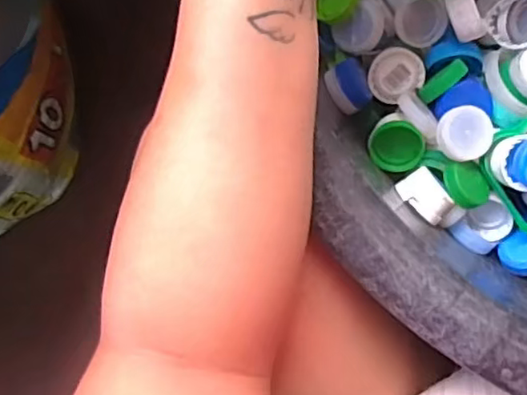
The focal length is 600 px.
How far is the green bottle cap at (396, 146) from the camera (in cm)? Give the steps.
Opposite edges: (367, 146), (425, 146)
Actual size ~ 3.5 cm
Size in pixels = 425 - 367 = 58 px
Distance = focal length * actual size / size in pixels = 600 * 3.5 / 58 = 36.2 cm
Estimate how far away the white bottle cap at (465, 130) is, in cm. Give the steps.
Opposite edges: (436, 133), (494, 133)
Actual size ~ 3.4 cm
Size in pixels = 494 - 436 = 58 px
Distance = focal length * actual size / size in pixels = 600 * 3.4 / 58 = 35.2 cm
